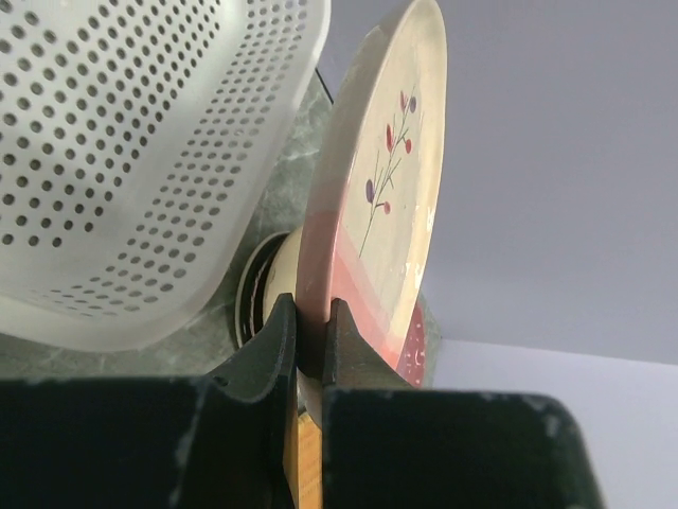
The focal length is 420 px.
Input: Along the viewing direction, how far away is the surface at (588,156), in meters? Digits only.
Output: 0.503
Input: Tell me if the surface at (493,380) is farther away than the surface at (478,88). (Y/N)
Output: Y
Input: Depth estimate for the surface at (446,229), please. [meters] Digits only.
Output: 0.721
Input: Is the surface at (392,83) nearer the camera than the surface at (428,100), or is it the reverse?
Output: surface at (392,83)
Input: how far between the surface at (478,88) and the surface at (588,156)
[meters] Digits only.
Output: 0.165
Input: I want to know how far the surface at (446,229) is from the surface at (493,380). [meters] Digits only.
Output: 0.490
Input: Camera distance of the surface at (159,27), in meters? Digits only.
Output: 0.294
